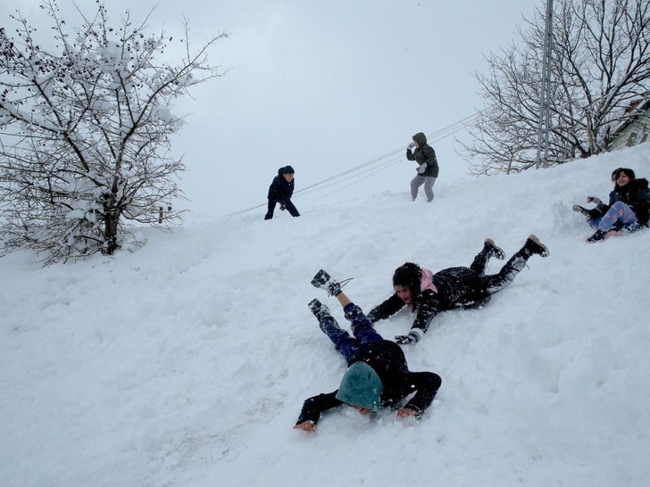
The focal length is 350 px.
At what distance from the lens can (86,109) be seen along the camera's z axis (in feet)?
19.5

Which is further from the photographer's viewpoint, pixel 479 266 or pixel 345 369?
pixel 479 266

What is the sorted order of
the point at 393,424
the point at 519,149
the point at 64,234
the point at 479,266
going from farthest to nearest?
the point at 519,149 > the point at 64,234 > the point at 479,266 > the point at 393,424

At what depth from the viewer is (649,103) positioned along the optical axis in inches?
543

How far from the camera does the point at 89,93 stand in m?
6.07

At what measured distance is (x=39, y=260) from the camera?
5956mm

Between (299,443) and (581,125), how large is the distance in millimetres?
16135

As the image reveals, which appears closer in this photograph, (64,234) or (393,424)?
(393,424)

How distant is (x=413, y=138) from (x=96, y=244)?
6.82m

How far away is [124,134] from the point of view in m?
6.40

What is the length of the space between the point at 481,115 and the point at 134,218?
589 inches

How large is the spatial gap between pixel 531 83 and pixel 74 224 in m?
16.5

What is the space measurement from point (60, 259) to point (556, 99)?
700 inches

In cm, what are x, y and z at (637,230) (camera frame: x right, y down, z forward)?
(378, -15, 431)

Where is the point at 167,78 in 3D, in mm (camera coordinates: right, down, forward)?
(-2891, -3023, 6503)

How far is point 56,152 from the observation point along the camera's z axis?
593cm

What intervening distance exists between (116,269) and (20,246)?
6.35 feet

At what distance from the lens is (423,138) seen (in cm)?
828

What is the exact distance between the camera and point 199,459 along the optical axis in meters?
2.79

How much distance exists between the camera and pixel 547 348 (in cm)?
272

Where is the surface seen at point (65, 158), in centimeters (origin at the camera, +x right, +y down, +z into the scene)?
(-444, -146, 605)

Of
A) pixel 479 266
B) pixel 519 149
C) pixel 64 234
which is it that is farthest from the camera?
pixel 519 149

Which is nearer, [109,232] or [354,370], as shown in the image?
[354,370]
